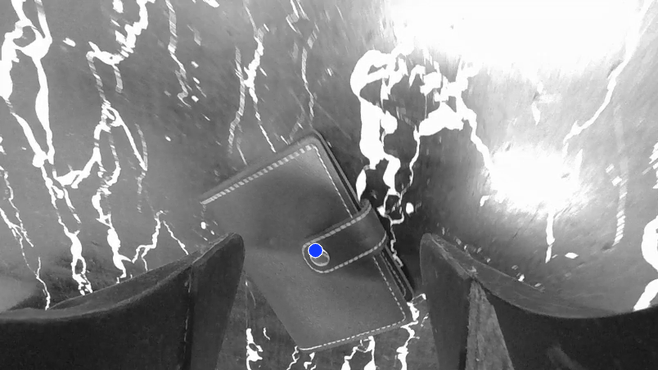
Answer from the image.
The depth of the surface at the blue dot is 7 in.
